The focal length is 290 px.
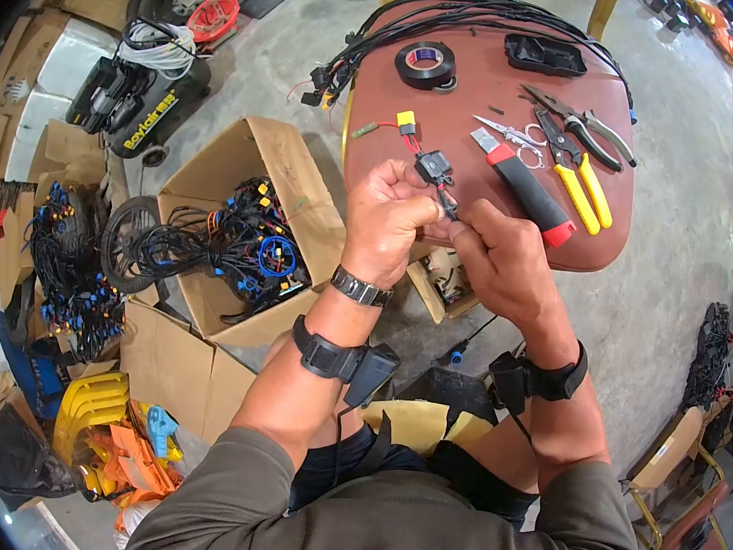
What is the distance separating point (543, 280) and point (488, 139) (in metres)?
0.162

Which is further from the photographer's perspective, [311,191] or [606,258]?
[311,191]

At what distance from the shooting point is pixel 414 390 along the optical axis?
1272 mm

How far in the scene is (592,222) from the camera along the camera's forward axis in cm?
25.5

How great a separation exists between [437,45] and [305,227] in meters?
0.380

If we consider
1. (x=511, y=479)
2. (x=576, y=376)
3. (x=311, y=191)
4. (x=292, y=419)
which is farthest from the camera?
(x=311, y=191)

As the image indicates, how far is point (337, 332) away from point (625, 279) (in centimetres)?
88.1

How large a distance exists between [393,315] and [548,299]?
23.02 inches

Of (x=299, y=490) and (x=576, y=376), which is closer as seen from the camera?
(x=576, y=376)

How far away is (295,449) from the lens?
10.78 inches

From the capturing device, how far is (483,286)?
0.760ft

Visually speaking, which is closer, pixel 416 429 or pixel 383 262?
pixel 383 262

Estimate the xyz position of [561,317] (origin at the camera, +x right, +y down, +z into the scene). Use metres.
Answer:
(0.181, 0.039, 0.226)

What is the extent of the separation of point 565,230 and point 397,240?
190mm

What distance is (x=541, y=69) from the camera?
242 mm

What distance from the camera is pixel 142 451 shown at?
0.889m

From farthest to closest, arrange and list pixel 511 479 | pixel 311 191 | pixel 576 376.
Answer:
pixel 311 191
pixel 511 479
pixel 576 376

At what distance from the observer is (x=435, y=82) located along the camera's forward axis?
0.279 meters

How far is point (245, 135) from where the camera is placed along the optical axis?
0.578 metres

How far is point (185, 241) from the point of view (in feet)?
1.934

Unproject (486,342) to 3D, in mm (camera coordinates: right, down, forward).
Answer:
(333, 188, 753)

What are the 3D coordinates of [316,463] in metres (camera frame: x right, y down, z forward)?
(-0.078, 0.284, 0.373)

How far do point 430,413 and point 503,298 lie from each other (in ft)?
1.293
